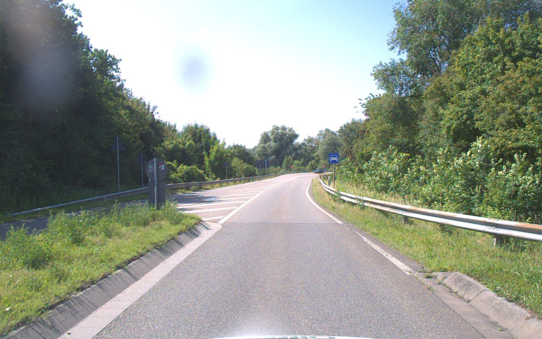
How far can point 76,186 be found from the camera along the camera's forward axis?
83.3 ft

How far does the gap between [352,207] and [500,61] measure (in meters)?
8.70

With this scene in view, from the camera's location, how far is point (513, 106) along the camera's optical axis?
16401 millimetres

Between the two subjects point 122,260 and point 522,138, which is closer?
point 122,260

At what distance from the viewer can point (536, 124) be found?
1582 centimetres

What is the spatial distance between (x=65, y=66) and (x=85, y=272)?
1012 inches

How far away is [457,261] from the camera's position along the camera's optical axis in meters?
7.07

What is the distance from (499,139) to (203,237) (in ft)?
37.6

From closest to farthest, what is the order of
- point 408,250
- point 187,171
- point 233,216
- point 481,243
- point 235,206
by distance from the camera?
1. point 408,250
2. point 481,243
3. point 233,216
4. point 235,206
5. point 187,171

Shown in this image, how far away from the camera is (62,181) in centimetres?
2537

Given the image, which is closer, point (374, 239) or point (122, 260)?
point (122, 260)

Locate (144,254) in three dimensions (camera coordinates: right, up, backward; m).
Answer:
(-2.10, -1.34, -7.32)

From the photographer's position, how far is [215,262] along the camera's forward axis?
7.52m

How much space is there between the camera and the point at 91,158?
28.2 metres

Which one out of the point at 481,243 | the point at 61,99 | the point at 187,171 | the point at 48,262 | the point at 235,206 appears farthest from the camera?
the point at 187,171

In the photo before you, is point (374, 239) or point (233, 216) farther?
point (233, 216)

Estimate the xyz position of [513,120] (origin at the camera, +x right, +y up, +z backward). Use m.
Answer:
(8.66, 1.62, -16.61)

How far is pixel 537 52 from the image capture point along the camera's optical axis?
19.4 m

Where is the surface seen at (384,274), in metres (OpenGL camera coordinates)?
(1.63, -1.53, -6.79)

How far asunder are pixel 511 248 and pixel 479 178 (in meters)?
6.52

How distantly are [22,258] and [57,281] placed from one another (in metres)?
0.69

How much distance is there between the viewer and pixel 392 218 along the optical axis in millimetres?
14896

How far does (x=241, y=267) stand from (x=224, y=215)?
8160 millimetres
